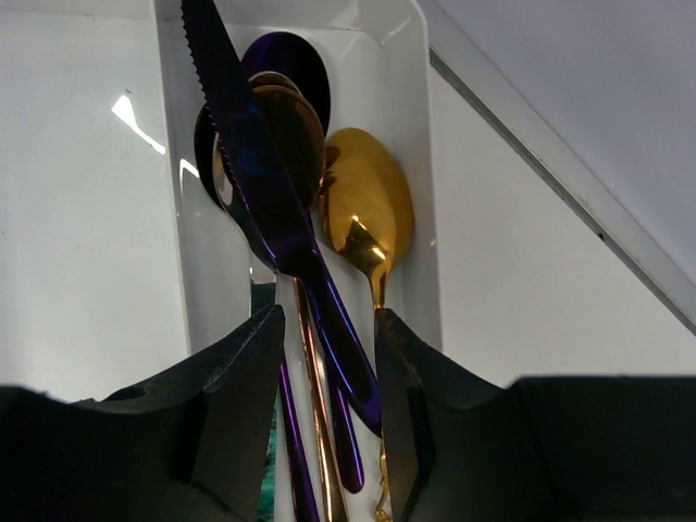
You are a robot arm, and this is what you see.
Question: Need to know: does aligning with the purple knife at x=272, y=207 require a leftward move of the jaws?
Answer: yes

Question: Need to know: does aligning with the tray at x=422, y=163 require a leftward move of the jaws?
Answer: no

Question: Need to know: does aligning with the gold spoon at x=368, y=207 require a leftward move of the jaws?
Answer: no

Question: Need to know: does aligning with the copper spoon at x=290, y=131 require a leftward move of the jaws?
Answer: yes

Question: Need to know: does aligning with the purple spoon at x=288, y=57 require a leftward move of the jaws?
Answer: yes

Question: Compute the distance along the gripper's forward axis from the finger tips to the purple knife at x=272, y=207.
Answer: About 2.9 cm, forward only.

